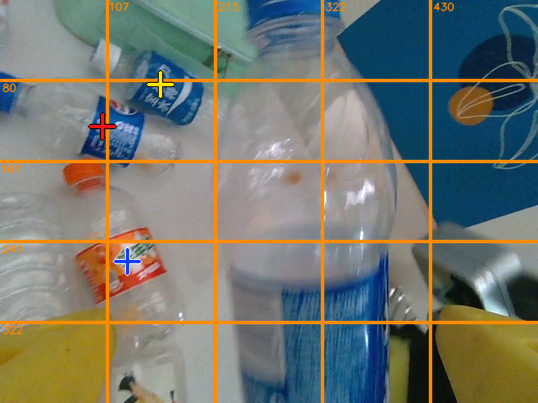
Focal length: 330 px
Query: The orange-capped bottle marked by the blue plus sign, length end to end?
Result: Measured end to end, the orange-capped bottle marked by the blue plus sign is approximately 15.9cm.
